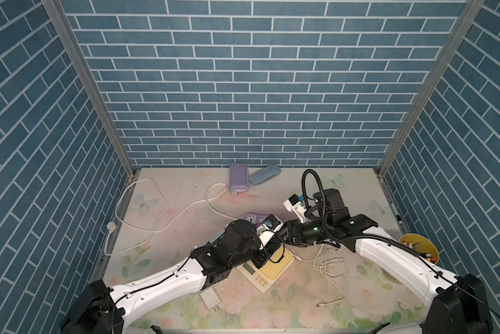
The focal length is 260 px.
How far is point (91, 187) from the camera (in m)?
0.964
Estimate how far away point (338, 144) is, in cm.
115.3
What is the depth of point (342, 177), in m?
1.212
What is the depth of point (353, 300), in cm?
86.7
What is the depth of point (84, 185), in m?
0.923
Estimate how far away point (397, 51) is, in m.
0.863
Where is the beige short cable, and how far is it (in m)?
(340, 299), 0.856 m
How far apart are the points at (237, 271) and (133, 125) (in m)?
0.720
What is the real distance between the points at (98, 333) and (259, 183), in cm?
85.7
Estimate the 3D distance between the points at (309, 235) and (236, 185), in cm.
50.8
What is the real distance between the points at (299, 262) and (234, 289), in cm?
24.8
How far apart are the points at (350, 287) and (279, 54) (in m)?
0.813
